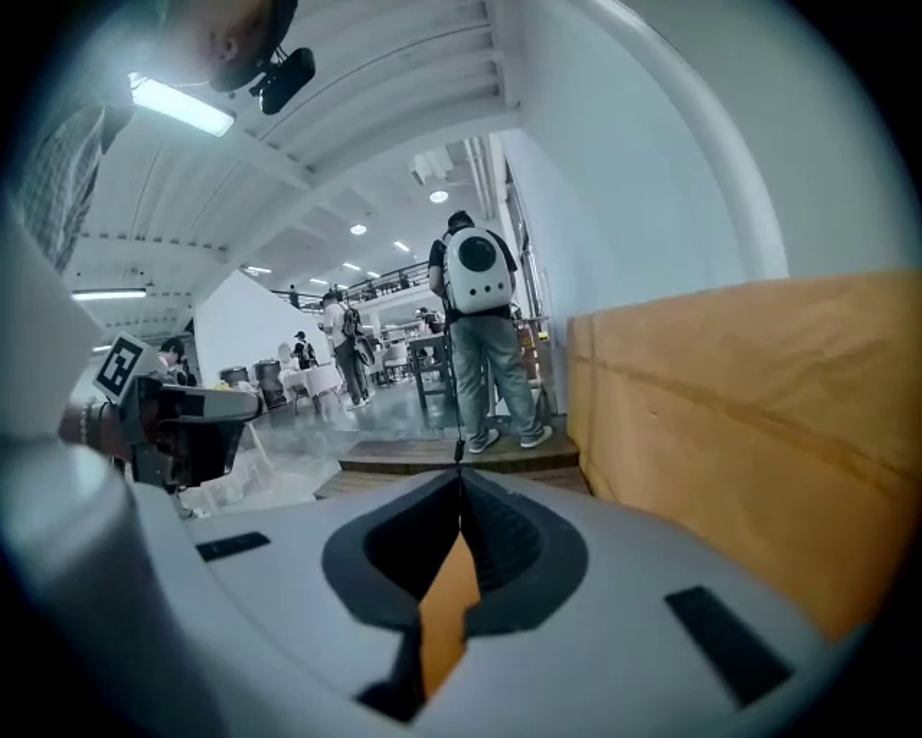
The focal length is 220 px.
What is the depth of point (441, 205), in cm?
527.7
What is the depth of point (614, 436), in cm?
78.4
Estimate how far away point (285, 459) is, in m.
2.01
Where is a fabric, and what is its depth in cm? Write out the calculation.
Position in the image: (350, 362)
Opposite edges: (343, 343), (364, 397)
Size in pixels = sqrt((364 - 343)**2 + (397 - 343)**2) = 58 px
Actual size ~ 81.3 cm
Distance = focal length * actual size / size in pixels = 220 * 81.3 / 58 = 308.4 cm
